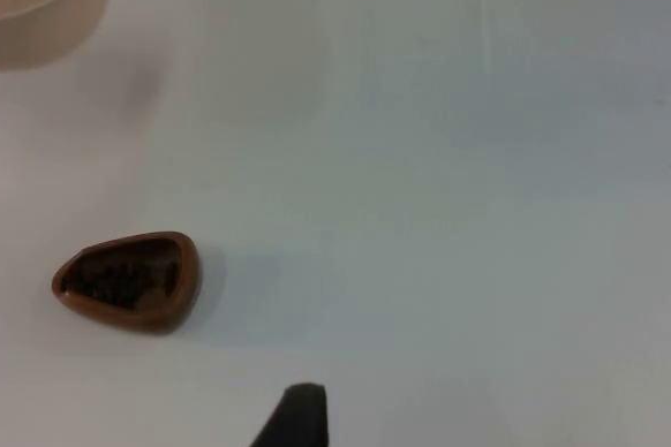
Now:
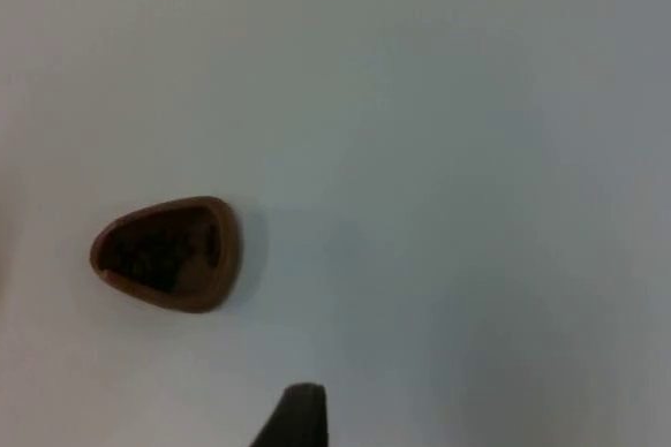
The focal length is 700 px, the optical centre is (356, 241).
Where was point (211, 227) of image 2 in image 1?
[173, 260]
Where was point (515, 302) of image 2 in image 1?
[456, 324]
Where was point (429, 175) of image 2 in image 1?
[377, 224]
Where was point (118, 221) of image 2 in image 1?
[85, 250]
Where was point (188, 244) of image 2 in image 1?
[149, 277]
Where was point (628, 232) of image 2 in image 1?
[555, 268]
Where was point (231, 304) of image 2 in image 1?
[186, 328]
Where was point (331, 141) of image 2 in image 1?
[289, 197]
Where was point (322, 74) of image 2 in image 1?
[283, 149]
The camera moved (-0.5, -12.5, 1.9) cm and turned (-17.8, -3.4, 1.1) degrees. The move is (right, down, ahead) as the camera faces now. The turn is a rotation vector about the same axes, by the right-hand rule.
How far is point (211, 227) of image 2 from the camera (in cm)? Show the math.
Match in image 1: (173, 260)
Lens distortion: small
Without the rotation = (173, 260) rotated by (17.8, 3.4, -1.1) degrees = (209, 42)
Disparity in y = 42 - 227 = -185 px
Pixels from centre = 42 - 241 = -199 px
Depth = (focal length × move down - pixels from centre × move ahead) / disparity = (700 × (-12.5) - (-199) × 1.9) / (-185) = (-8750 - (-378.1)) / (-185) = -8371.9 / (-185) = 45.3 cm
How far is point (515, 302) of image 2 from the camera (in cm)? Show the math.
Match in image 1: (456, 324)
Lens distortion: small
Without the rotation = (456, 324) rotated by (17.8, 3.4, -1.1) degrees = (500, 102)
Disparity in y = 102 - 302 = -200 px
Pixels from centre = 102 - 241 = -139 px
Depth = (focal length × move down - pixels from centre × move ahead) / disparity = (700 × (-12.5) - (-139) × 1.9) / (-200) = (-8750 - (-264.1)) / (-200) = -8485.9 / (-200) = 42.4 cm
